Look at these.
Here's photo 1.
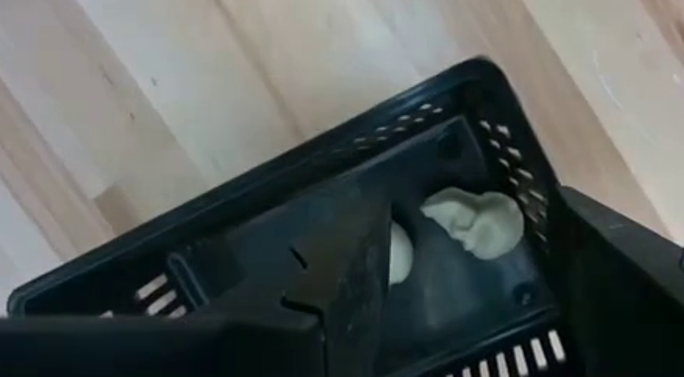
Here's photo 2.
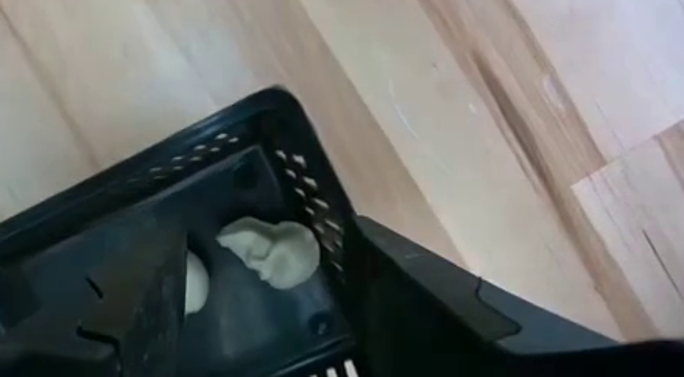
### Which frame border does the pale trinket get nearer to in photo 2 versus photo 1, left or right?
left

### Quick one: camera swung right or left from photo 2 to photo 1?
left

